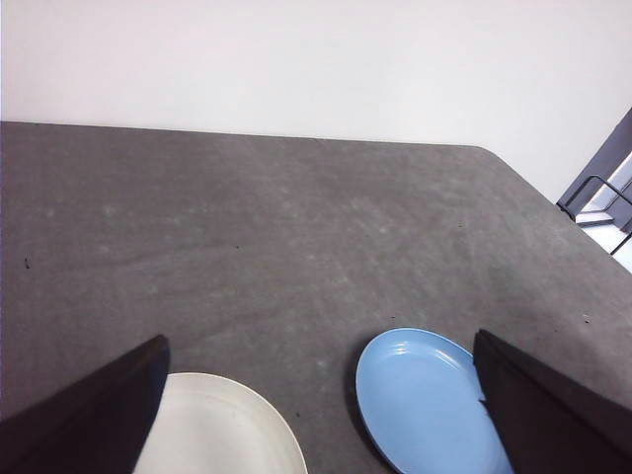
(1) What is the true 3D distance from the white plate at (222, 434) to the surface at (147, 265), in inches?
Solution: about 9.0 in
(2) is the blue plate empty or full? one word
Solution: Empty
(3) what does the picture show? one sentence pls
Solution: A dark tabletop against a pale wall, with a cream plate and a blue plate near two blurry dark gripper fingers.
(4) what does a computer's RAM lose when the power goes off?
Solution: Its stored data
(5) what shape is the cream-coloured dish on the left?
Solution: Round
